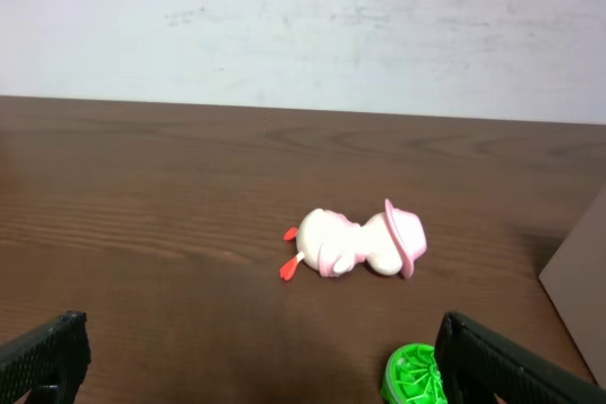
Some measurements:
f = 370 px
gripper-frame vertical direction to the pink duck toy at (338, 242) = down
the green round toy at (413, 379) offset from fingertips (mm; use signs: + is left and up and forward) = -95, -121, +79
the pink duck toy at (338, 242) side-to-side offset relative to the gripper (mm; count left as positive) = -66
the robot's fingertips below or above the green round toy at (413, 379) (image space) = above
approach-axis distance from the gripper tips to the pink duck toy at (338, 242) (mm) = 183
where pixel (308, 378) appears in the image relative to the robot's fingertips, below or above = below
